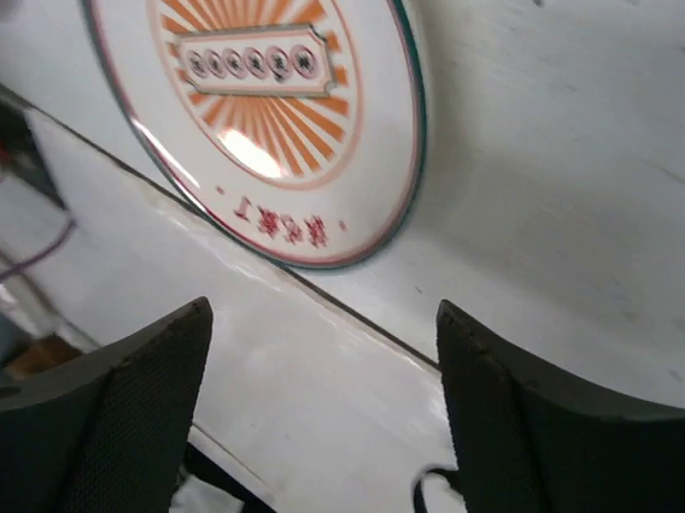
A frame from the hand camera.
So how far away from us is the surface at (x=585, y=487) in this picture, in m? roughly 0.059 m
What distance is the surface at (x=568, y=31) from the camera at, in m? roughly 0.131 m
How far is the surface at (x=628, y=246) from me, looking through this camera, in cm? roughly 15.9 cm
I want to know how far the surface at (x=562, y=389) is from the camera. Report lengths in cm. roughly 7.9 cm
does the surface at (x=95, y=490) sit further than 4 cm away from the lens yes
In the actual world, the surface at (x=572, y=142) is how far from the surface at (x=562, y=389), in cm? roughly 9.8 cm
